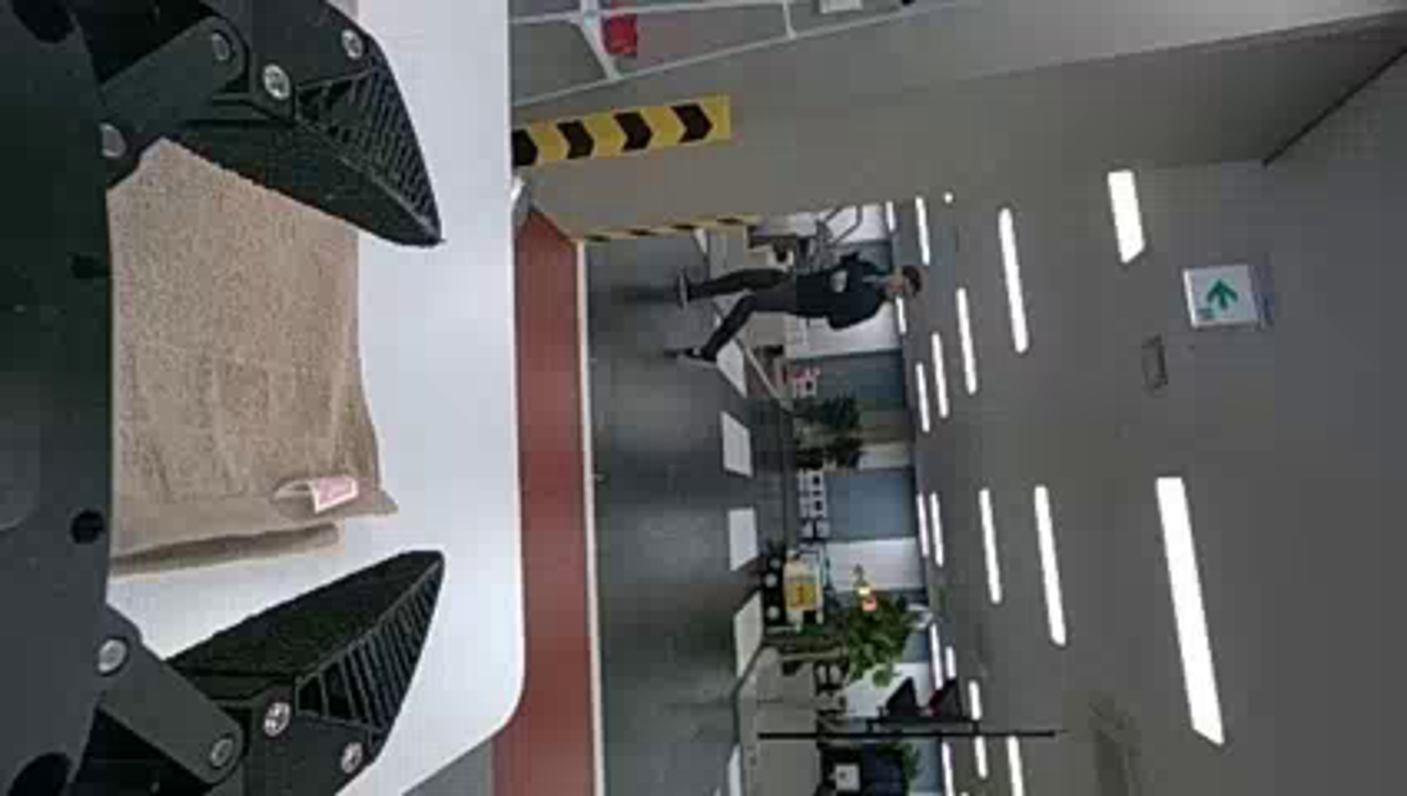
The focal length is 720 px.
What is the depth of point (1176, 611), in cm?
364.8
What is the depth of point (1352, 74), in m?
2.122
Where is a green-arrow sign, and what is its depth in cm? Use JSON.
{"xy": [1219, 296], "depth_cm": 272.4}
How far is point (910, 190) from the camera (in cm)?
272.7
